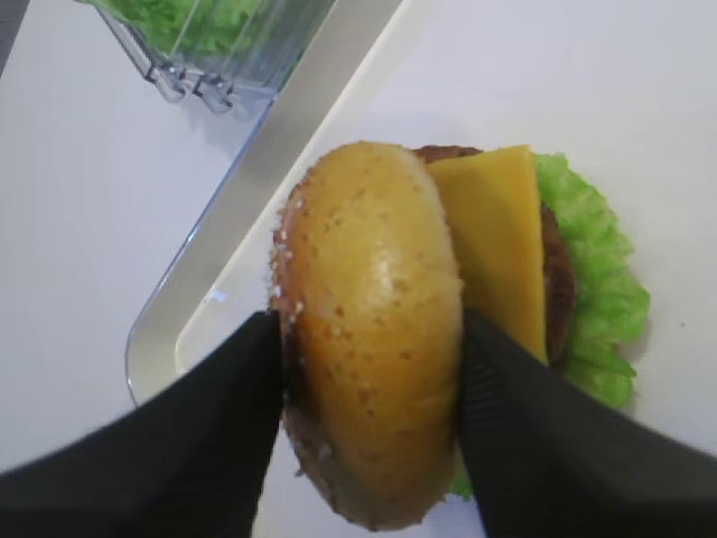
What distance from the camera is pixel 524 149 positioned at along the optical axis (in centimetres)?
14.2

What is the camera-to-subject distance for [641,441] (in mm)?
68

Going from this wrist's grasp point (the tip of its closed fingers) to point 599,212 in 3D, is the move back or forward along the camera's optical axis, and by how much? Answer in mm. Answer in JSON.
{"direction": "forward", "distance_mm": 41}

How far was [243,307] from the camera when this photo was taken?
28.6 centimetres

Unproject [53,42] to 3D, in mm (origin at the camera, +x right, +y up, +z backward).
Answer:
(-243, 159, -438)

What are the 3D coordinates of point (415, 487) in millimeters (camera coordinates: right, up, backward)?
(11, -47, -107)

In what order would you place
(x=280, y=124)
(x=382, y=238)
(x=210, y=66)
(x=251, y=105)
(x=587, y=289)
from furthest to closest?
1. (x=251, y=105)
2. (x=280, y=124)
3. (x=210, y=66)
4. (x=587, y=289)
5. (x=382, y=238)

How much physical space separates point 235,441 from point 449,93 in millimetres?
169

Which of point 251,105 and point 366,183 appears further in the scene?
point 251,105

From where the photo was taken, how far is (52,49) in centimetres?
43.9

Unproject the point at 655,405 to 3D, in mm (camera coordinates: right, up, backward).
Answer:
(91, -50, -170)

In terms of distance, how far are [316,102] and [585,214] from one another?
13.4cm

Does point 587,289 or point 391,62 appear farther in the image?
point 391,62

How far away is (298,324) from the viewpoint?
0.356ft

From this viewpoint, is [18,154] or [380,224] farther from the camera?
[18,154]

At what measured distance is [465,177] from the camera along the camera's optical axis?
6.02 inches

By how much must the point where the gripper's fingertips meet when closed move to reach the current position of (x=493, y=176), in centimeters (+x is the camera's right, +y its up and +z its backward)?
(3.5, 4.6, -2.6)

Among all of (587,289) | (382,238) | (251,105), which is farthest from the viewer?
(251,105)

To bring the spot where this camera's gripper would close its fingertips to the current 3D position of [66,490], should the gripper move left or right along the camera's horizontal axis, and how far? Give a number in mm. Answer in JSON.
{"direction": "left", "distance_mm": 30}

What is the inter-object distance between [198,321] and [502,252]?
21.3cm

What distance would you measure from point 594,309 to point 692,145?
5.8 cm

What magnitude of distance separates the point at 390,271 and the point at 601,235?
93mm

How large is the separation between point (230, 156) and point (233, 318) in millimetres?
88

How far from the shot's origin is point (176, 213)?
1.080 feet

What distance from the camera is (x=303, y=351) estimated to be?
10.8 cm

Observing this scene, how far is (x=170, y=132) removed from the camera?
336 millimetres

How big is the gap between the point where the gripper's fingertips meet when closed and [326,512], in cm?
15.9
